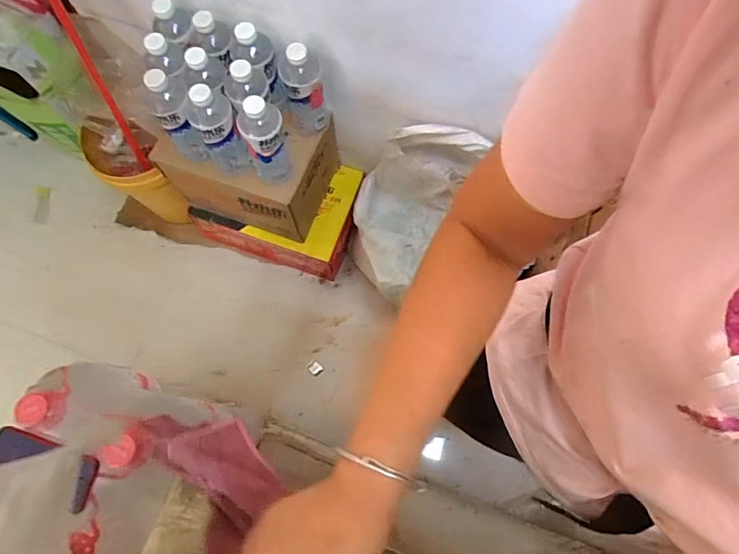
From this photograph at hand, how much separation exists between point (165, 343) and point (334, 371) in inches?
21.17

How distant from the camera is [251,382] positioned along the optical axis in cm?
133.3

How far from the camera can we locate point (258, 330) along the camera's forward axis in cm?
138.6

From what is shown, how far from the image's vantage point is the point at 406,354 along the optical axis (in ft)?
0.98

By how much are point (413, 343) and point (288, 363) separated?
1.13 m

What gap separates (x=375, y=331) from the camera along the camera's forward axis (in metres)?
1.41

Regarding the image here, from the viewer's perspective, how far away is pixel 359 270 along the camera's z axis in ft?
4.65

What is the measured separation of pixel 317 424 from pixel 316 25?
1.03 metres

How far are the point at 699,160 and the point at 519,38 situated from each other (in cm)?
64.9

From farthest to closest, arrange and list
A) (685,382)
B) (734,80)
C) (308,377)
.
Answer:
1. (308,377)
2. (685,382)
3. (734,80)

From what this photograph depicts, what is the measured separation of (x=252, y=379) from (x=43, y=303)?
2.283ft

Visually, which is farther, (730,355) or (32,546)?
(32,546)

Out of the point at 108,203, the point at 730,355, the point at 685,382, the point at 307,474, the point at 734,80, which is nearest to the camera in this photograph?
the point at 734,80

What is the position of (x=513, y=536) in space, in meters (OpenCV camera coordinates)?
(0.369, 0.665, 1.136)

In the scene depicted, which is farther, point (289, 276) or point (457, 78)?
point (289, 276)

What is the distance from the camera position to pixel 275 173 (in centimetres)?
101.8

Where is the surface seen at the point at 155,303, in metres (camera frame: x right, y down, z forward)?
(-0.697, 0.087, 1.449)

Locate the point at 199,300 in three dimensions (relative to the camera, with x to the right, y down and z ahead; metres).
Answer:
(-0.544, 0.076, 1.426)

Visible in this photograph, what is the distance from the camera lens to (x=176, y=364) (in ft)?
4.45

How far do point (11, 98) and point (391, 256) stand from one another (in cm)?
104.3

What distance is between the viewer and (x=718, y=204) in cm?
17.7

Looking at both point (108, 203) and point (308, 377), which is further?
point (108, 203)

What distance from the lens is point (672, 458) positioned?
265 millimetres
